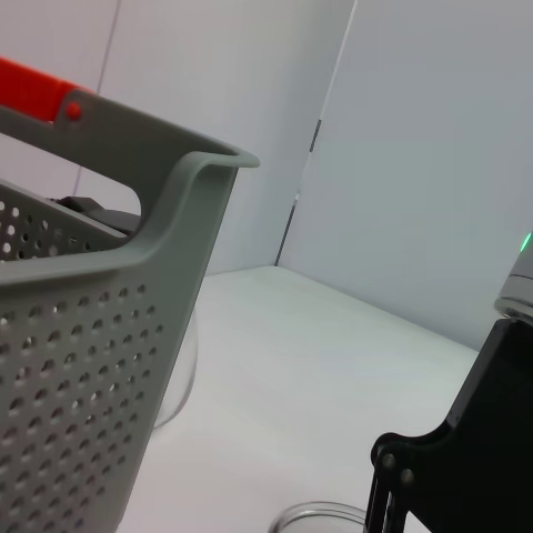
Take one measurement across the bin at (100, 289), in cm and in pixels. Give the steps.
Real size: about 18.1 cm
Edge pixels: (129, 108), (129, 496)
Apparent size = 496 - 108 = 388 px
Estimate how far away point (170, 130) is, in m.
0.315
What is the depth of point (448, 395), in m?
0.636
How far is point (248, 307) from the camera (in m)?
0.705
